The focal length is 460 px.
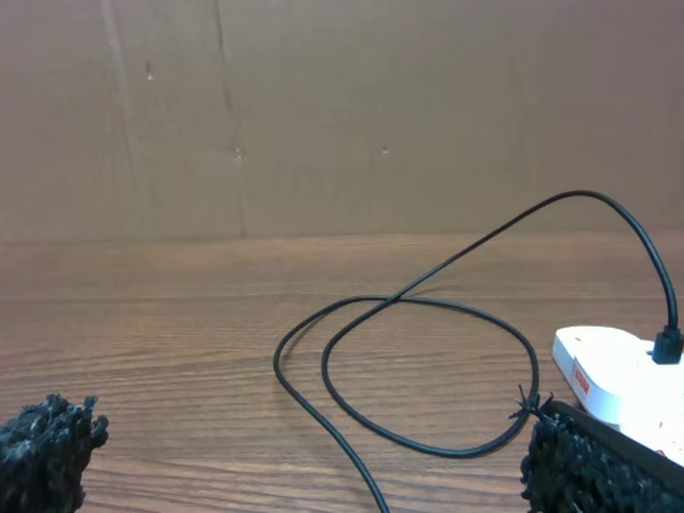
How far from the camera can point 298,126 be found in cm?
58.2

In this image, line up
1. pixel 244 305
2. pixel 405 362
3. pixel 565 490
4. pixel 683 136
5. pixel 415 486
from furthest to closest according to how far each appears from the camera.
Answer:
pixel 683 136 > pixel 244 305 > pixel 405 362 > pixel 415 486 > pixel 565 490

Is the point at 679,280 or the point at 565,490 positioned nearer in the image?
the point at 565,490

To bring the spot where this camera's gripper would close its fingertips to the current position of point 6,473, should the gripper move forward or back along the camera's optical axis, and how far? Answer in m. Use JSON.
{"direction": "back", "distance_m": 0.028}

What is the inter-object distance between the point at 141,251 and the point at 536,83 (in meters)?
0.54

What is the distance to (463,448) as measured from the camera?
31.4 cm

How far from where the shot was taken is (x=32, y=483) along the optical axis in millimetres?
75

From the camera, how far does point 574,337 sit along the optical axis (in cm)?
37.5

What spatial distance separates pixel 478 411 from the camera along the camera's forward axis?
0.34 metres

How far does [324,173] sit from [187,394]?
34.0 centimetres

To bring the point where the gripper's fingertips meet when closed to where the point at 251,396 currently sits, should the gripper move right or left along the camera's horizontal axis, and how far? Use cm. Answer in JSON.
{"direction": "left", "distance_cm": 6.6}

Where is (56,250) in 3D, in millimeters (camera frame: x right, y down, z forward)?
(-413, -9, 640)

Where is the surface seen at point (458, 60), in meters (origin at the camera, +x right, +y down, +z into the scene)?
(0.134, -0.228, 0.544)

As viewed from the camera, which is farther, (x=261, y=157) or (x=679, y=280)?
(x=261, y=157)

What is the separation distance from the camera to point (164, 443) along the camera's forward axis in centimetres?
32.2

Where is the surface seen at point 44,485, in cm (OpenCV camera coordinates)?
(-5.2, 4.0, 7.8)

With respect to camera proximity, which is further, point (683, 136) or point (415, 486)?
point (683, 136)

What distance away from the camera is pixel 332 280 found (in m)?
0.53

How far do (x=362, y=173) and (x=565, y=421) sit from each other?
534 mm

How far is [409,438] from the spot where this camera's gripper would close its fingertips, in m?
0.25

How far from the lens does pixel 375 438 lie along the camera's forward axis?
0.32m

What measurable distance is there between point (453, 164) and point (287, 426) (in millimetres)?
398

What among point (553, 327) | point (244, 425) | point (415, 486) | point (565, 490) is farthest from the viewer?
point (553, 327)

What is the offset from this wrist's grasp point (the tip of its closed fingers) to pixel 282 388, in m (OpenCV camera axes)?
(-0.042, 0.072, 0.278)

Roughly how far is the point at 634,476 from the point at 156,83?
24.49 inches

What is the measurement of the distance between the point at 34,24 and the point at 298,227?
0.41m

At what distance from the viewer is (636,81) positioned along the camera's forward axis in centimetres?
54.6
